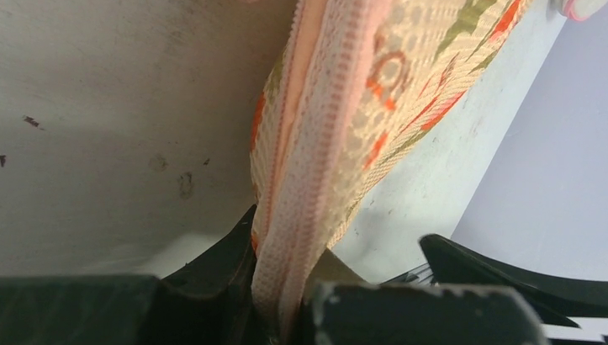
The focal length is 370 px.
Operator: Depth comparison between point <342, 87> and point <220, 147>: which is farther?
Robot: point <220, 147>
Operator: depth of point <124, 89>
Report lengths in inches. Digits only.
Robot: 4.0
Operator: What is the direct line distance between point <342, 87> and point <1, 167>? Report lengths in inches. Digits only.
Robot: 3.4
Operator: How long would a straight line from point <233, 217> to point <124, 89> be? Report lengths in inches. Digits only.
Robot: 3.1
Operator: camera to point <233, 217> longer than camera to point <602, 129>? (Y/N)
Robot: N
